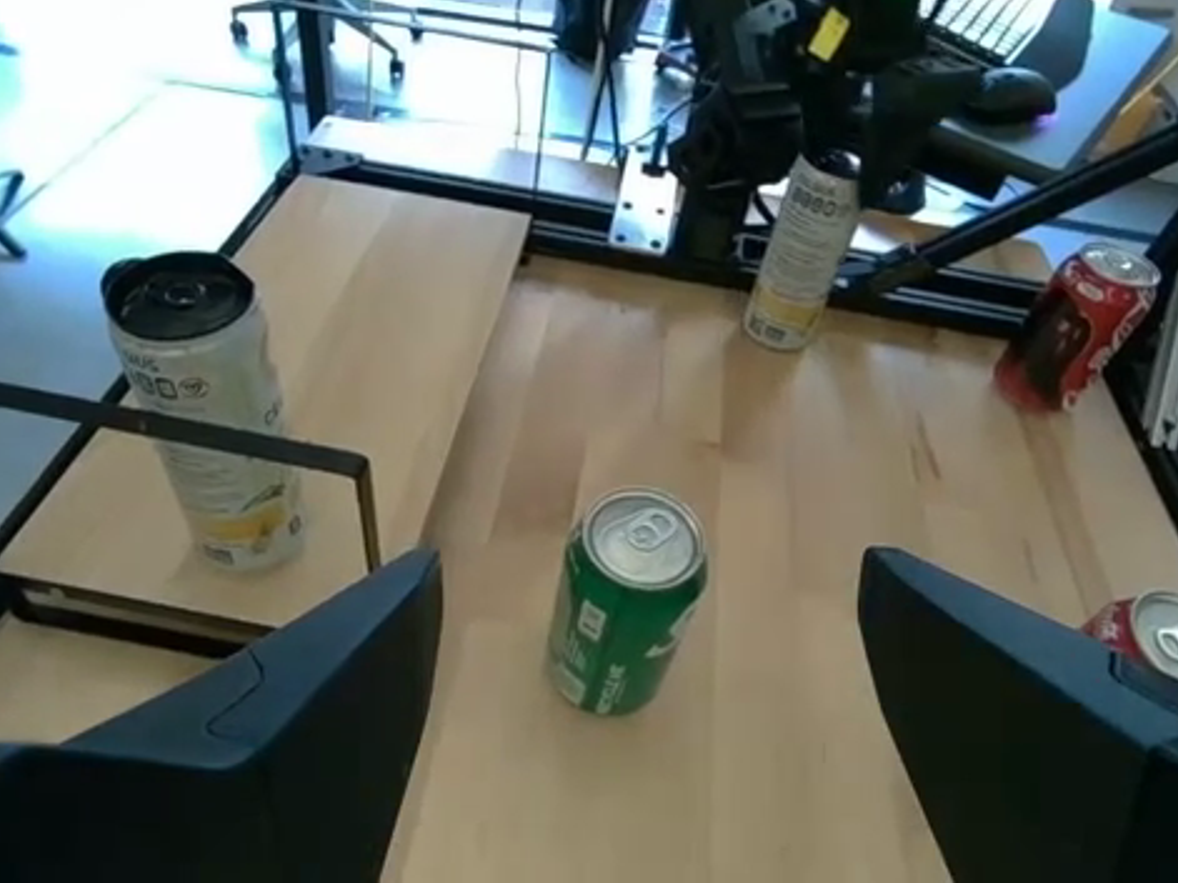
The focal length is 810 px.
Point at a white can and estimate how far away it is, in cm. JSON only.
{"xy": [814, 231], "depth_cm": 58.9}
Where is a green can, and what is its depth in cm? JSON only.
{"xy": [636, 571], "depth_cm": 34.3}
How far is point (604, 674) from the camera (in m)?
0.388
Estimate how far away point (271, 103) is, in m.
2.668
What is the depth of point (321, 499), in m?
0.445
